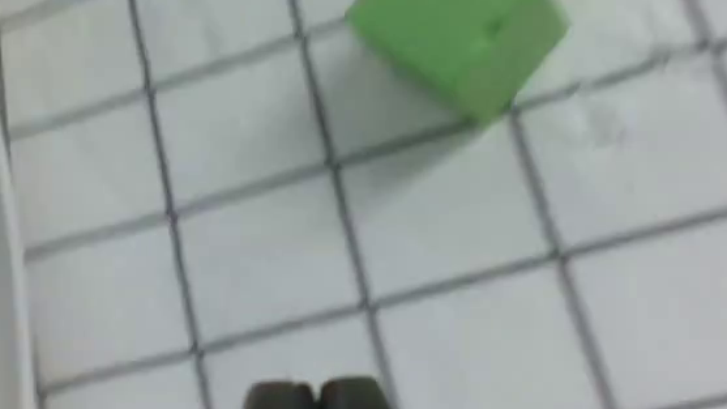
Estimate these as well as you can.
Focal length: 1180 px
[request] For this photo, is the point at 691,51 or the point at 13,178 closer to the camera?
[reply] The point at 691,51.
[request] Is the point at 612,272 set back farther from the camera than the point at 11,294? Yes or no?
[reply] No.
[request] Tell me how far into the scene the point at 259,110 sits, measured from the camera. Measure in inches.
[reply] About 12.0in.
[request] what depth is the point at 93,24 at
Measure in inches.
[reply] About 13.0in.
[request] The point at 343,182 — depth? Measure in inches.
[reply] About 11.5in.
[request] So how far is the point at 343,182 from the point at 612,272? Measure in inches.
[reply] About 2.7in.
